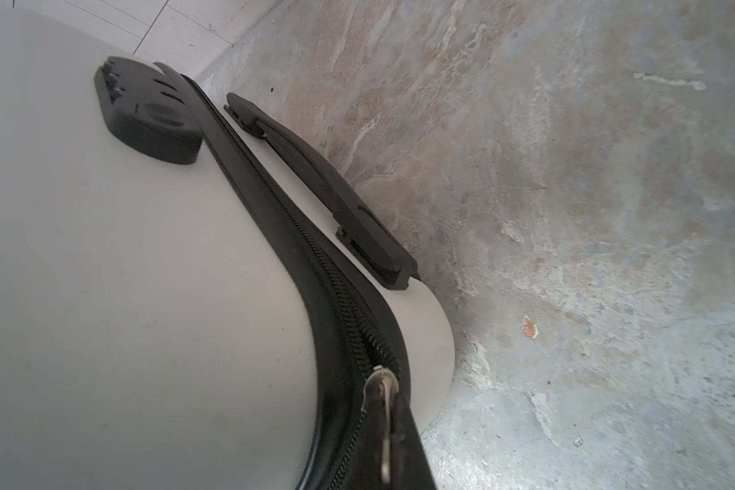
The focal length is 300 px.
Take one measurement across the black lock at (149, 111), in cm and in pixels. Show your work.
True span ≈ 5.0 cm
Endpoints: (94, 78), (201, 143)
Apparent span = √((201 - 94)² + (143 - 78)²) = 125 px
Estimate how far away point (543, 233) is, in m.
0.169
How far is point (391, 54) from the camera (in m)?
0.244
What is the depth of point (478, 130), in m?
0.195
